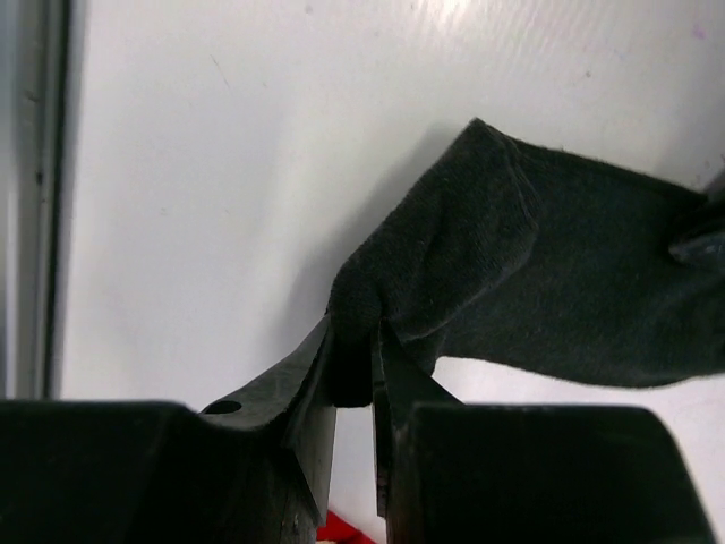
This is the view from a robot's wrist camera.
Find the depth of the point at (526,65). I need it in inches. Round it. Around 6 inches.
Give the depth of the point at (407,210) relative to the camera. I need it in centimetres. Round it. Around 14 centimetres.
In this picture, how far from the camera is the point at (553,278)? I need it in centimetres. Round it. Around 17 centimetres.
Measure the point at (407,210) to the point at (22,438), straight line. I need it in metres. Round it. Around 0.12 metres.
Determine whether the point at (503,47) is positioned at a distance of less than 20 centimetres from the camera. Yes.
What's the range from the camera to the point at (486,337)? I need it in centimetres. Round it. Around 18 centimetres.
